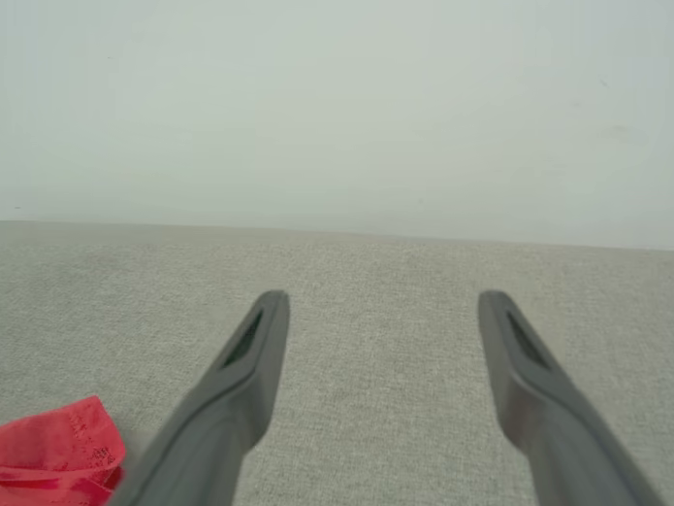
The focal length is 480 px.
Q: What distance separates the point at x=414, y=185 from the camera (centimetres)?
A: That's 62.0 centimetres.
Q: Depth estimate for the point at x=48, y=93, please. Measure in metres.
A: 0.695 metres or so.
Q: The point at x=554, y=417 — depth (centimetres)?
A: 7.0 centimetres from the camera.
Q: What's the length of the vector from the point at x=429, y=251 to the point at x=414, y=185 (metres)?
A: Straight line: 0.203 metres.
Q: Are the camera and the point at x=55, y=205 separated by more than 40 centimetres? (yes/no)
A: yes
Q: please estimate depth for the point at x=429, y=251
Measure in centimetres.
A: It's roughly 43.7 centimetres from the lens.
